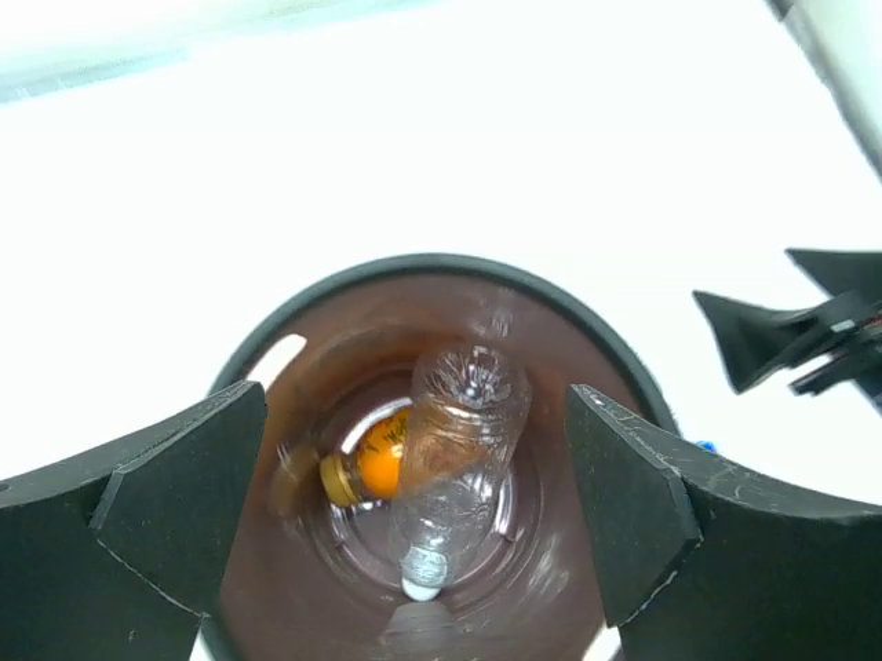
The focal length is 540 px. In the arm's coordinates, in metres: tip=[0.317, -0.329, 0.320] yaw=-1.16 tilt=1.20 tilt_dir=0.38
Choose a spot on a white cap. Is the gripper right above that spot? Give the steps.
White cap: pixel (418, 592)
Where the gripper would land: (396, 464)
Error right in the picture ~ 0.019 m
Error up in the picture ~ -0.088 m
Picture right, in the arm's axes = (cos(yaw), sin(yaw)) = (cos(-1.16), sin(-1.16)) = (0.399, -0.917)
Picture up, in the arm's axes = (-sin(yaw), cos(yaw)) = (0.917, 0.399)
Move = error right * picture right + error up * picture up = 0.019 * (0.399, -0.917) + (-0.088) * (0.917, 0.399) = (-0.073, -0.053) m
Target = tip + move = (0.317, -0.329) + (-0.073, -0.053) = (0.244, -0.382) m
Length of the move = sqrt((-0.073)**2 + (-0.053)**2) = 0.090 m
Lined up (within 0.02 m)? 0.090 >= 0.02, so no
